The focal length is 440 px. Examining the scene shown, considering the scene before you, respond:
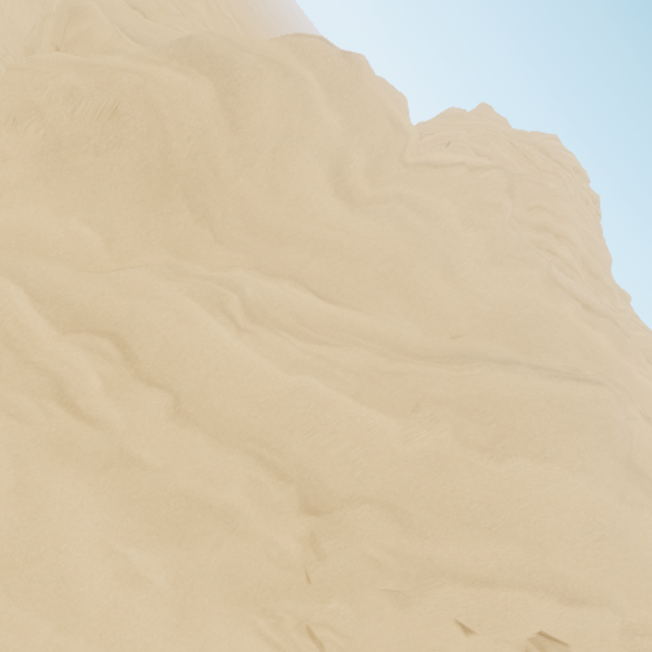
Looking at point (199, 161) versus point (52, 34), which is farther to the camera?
point (52, 34)

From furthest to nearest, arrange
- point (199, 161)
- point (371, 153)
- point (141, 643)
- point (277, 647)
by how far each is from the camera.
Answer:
1. point (371, 153)
2. point (199, 161)
3. point (277, 647)
4. point (141, 643)

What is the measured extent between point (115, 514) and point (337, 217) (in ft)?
20.9

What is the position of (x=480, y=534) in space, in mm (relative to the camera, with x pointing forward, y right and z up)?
(6867, 2478, -3351)

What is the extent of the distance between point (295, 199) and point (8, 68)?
507 cm

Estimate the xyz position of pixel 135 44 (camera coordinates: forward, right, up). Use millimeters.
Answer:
(12889, -5457, 8000)

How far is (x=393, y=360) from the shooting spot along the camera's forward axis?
25.7ft

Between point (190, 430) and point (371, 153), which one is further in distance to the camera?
point (371, 153)

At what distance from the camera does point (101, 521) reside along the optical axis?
5.76 metres

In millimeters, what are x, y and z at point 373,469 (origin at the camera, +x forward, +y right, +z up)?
(7036, 765, -2374)

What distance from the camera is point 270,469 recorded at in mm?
6735

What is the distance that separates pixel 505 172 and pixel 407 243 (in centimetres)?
229

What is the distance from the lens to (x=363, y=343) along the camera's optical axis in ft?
25.8

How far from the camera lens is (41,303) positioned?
6.38m

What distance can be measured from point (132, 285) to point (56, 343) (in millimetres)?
1389

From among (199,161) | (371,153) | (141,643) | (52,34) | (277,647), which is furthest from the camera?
(52,34)

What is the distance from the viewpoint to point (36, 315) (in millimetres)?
6297

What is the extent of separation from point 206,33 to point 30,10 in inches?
1875

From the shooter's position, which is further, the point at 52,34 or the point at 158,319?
the point at 52,34

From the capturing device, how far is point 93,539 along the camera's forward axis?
5673 mm

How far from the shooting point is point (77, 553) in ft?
18.2

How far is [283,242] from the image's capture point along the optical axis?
8.47 m

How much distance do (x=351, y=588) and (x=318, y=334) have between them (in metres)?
4.23
